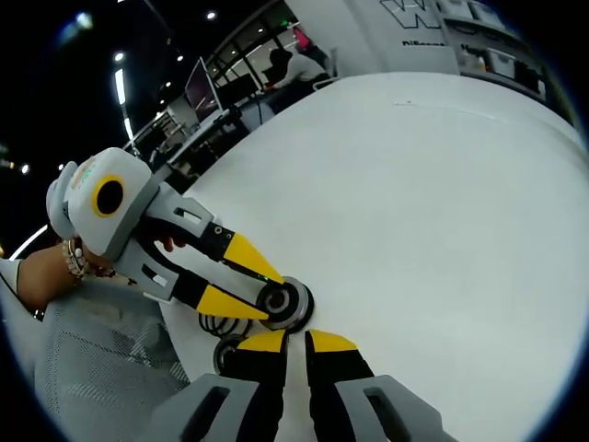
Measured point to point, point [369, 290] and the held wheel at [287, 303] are 5.9 cm apart.
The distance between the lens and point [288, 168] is 29.1 cm.
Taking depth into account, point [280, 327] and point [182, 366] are 13.5 cm apart.
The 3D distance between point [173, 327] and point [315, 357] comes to 20.4 cm.
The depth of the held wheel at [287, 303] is 12.7 cm.
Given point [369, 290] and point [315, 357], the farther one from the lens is point [369, 290].
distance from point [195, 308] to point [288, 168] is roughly 24.2 cm
